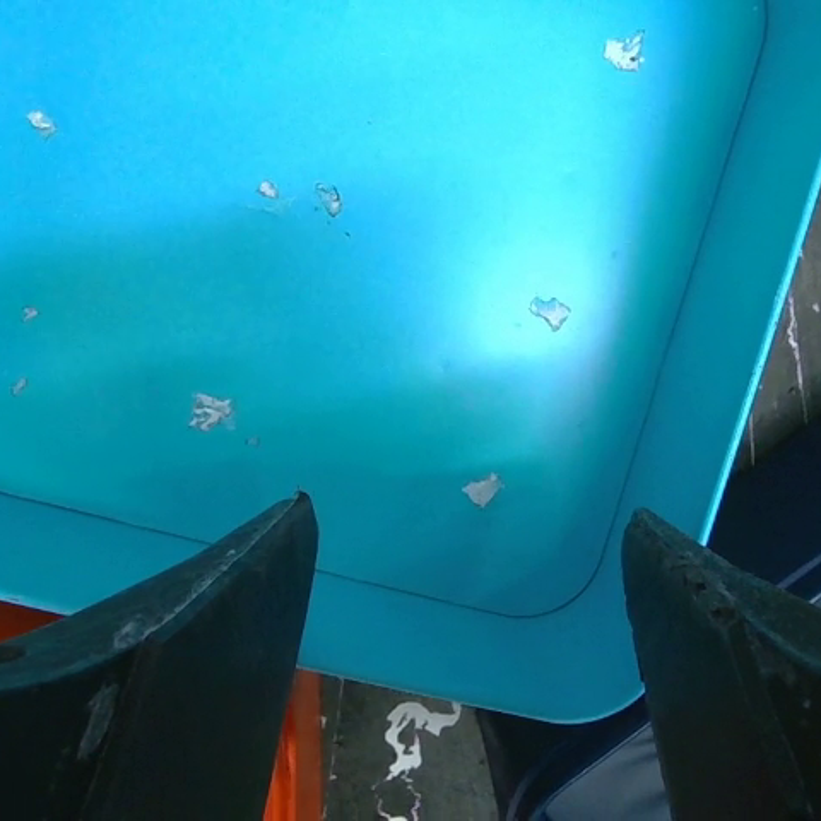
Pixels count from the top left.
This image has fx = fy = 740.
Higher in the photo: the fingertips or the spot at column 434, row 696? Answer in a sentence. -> The fingertips are higher in the photo.
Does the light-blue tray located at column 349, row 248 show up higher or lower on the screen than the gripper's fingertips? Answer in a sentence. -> In the photo, the light-blue tray located at column 349, row 248 appears higher than the gripper's fingertips.
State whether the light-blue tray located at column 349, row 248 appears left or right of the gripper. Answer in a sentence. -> Measured against the claw, the light-blue tray lies left.
